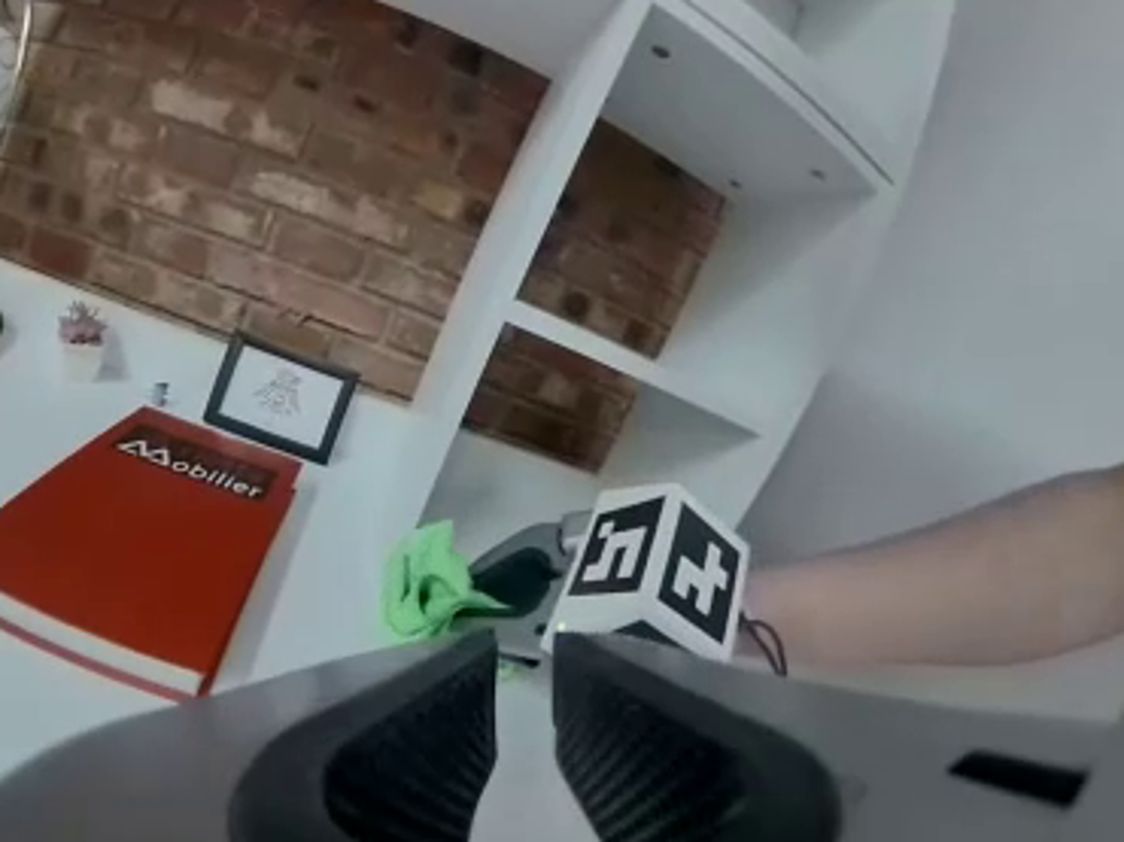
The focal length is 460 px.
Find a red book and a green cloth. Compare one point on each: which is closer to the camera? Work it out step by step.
Red book: pixel (123, 566), depth: about 21.6 cm
Green cloth: pixel (426, 582), depth: about 29.8 cm
Compare the depths: 21.6 < 29.8
Answer: red book
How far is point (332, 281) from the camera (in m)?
0.549
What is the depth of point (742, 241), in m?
0.491
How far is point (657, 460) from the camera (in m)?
0.521
